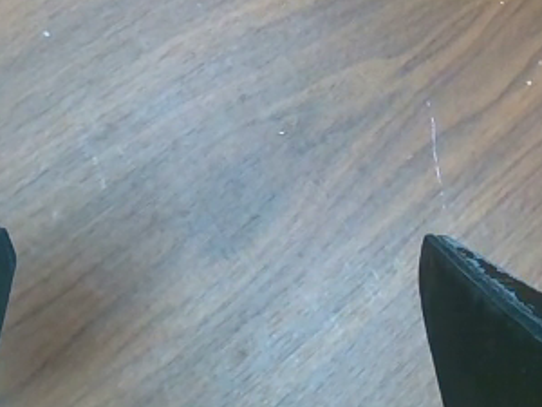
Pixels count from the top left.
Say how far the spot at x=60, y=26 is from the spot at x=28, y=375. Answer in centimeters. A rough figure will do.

12cm.

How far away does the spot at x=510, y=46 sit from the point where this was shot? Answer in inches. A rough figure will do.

12in.

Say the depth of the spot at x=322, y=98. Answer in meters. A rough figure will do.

0.28m.

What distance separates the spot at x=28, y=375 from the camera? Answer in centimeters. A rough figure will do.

24cm.

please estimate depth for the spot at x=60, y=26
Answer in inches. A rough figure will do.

10in.

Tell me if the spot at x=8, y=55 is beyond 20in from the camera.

No.

